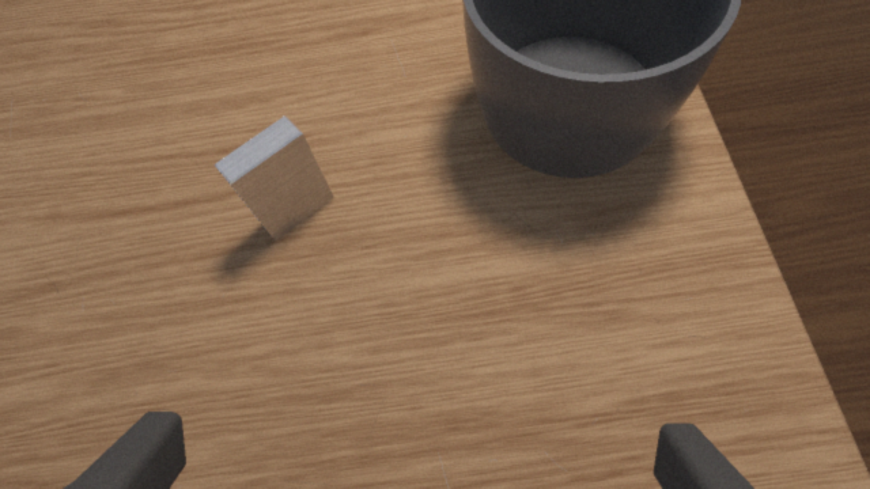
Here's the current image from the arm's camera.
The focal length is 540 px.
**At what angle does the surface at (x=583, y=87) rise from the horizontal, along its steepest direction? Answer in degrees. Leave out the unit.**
89

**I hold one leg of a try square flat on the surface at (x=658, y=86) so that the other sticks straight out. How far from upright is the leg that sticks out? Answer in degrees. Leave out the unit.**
89

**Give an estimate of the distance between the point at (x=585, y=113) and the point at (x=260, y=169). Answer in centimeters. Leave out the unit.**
13.2

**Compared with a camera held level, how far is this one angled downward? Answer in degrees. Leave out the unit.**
64

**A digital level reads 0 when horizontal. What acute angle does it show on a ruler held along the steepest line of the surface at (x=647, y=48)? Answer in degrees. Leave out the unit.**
79

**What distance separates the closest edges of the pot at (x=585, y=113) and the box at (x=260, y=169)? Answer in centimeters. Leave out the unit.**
7.9

